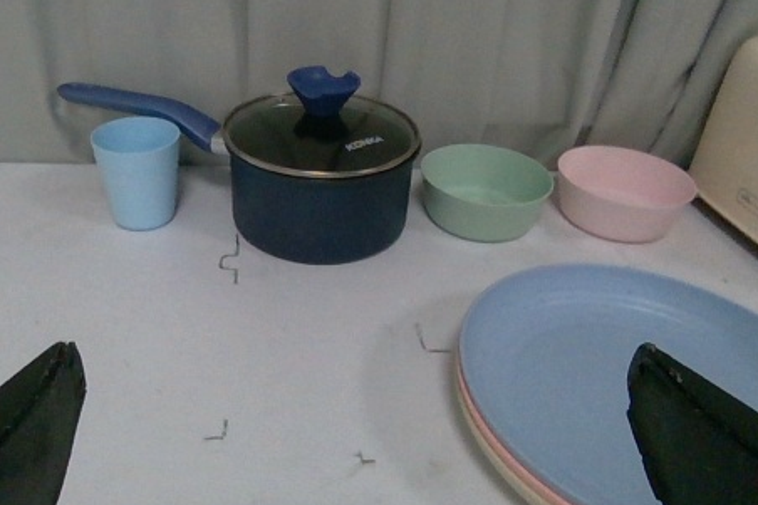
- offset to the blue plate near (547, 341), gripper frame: Right 17.9 cm, down 24.6 cm, forward 28.1 cm
